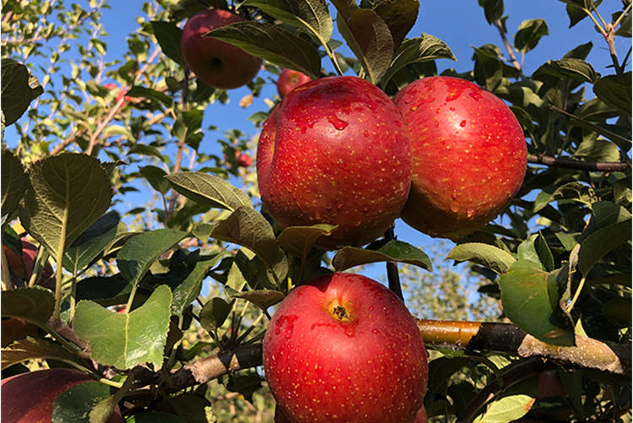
[INFO] camera range to the green leaf seen at 272,46: 318 mm
